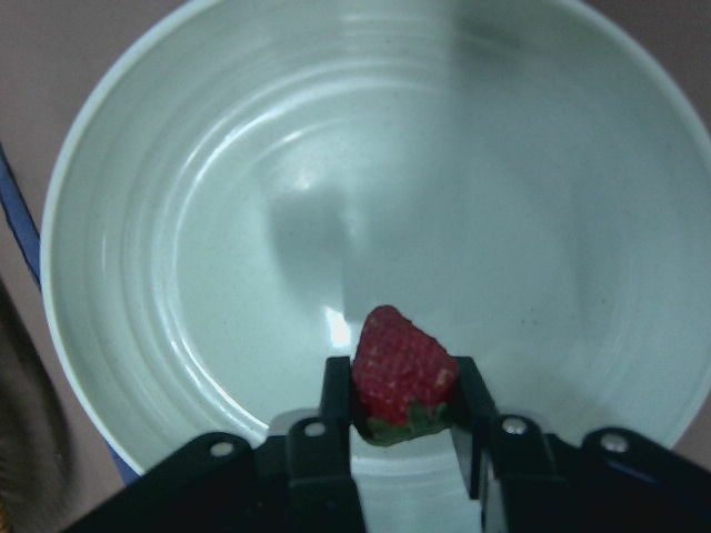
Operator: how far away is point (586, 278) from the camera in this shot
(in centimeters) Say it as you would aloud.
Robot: Sixteen centimetres
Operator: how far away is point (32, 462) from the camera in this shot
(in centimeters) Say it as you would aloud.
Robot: Twenty-two centimetres
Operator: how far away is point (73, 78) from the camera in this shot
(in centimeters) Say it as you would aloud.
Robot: Fifteen centimetres
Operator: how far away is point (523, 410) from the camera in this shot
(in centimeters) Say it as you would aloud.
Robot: Nineteen centimetres
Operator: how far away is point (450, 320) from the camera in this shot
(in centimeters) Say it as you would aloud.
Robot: Eighteen centimetres
